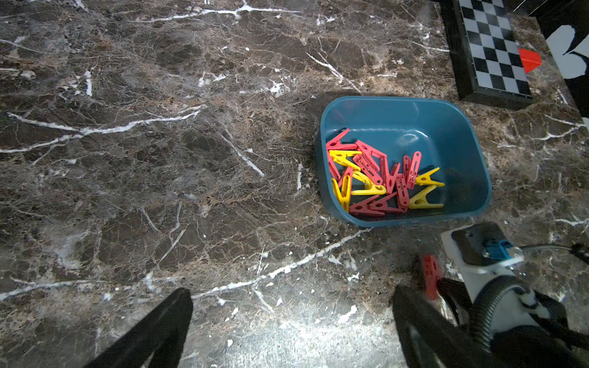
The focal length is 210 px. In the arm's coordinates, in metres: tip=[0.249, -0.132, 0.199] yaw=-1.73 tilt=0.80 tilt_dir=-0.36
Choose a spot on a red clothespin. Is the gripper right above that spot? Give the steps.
Red clothespin: at (431, 277)
Going straight down, the gripper lands at: (261, 265)
Gap right in the picture ≈ 0.239 m
Gap up in the picture ≈ -0.017 m
Picture right, in the arm's axes = (cos(yaw), sin(yaw)) = (cos(-1.73), sin(-1.73)) = (-0.159, -0.987)
Picture up, in the arm's axes = (-sin(yaw), cos(yaw)) = (0.987, -0.159)
Move = gap right * picture right + gap up * picture up = 0.239 * (-0.159, -0.987) + (-0.017) * (0.987, -0.159) = (-0.055, -0.233) m
New position = tip + move = (0.249, -0.132) + (-0.055, -0.233) = (0.194, -0.365) m
Length of the move = sqrt((-0.055)^2 + (-0.233)^2) = 0.239 m
Lined up (within 0.02 m)? 0.239 >= 0.02, so no
